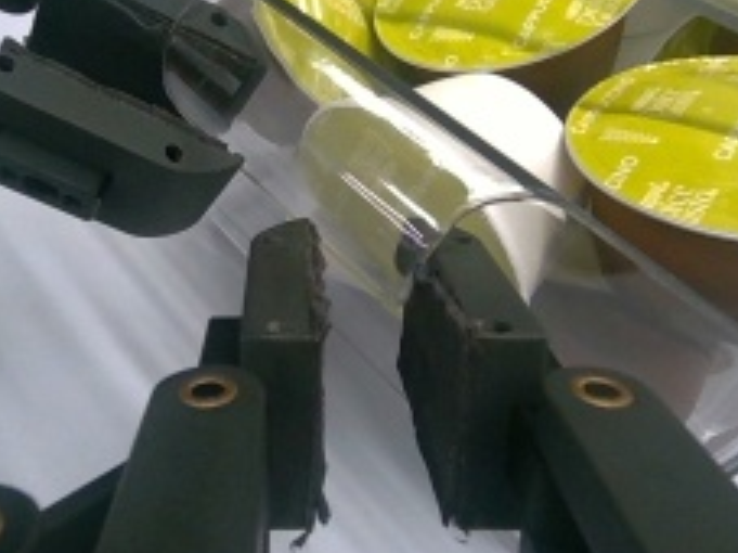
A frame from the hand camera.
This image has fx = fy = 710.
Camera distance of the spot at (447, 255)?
Roughly 0.089 m.

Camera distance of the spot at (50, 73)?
Roughly 0.098 m.

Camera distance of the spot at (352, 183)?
Roughly 0.103 m.

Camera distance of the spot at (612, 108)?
Roughly 0.103 m.

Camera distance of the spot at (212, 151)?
Roughly 0.108 m.

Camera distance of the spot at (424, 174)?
Roughly 0.097 m.

